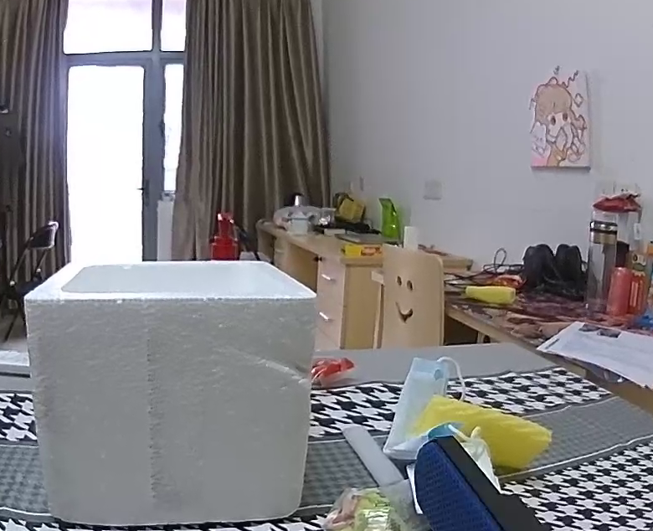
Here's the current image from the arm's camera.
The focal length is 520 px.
the spot at (172, 42) distance to camera:
3.72 metres
the spot at (351, 498) distance to camera:
0.32 metres
the spot at (134, 229) distance to camera:
3.83 metres
the spot at (514, 225) distance to camera:
1.81 metres
the spot at (471, 332) distance to camera:
1.18 metres
the spot at (8, 255) distance to camera:
3.35 metres
the spot at (143, 173) depth estimate:
3.79 metres
